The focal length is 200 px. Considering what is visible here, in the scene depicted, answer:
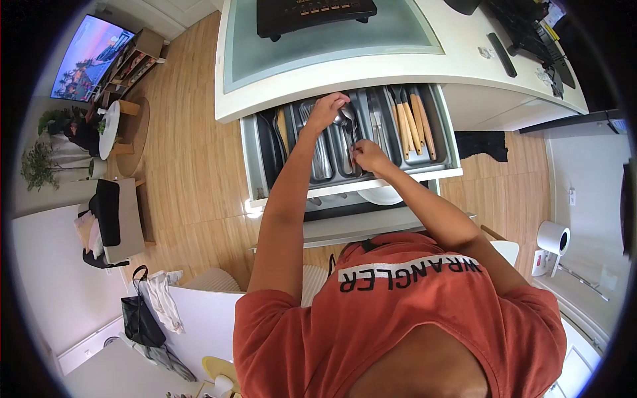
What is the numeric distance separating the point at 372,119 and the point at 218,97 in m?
0.412

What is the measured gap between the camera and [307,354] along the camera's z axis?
0.151 m

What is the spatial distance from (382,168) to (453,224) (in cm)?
16.8

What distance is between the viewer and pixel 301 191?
1.240ft

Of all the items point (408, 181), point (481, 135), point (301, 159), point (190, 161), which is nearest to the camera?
point (408, 181)

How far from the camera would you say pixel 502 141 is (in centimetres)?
100.8

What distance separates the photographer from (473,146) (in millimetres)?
1059

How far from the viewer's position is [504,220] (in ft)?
3.549

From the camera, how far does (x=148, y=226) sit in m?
1.577

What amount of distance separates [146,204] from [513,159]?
11.088 feet

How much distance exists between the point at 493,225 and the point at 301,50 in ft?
5.054

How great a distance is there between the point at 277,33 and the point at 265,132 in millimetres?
281

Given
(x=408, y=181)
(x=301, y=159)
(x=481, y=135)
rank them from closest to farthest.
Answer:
(x=408, y=181)
(x=301, y=159)
(x=481, y=135)

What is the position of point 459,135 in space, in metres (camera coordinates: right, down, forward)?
(0.877, -0.485, 1.048)

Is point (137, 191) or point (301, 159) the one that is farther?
point (137, 191)

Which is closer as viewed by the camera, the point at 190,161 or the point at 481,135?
the point at 481,135

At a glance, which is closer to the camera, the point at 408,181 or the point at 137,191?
the point at 408,181

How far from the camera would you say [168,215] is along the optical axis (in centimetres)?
151.1

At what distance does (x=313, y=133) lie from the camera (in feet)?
1.349

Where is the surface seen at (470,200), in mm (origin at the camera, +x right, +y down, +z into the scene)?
(994, -65, 1121)

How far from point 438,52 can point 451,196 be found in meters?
1.051

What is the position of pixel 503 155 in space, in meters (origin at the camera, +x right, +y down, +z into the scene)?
(1.337, -0.406, 1.031)

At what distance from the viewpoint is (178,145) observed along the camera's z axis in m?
1.397
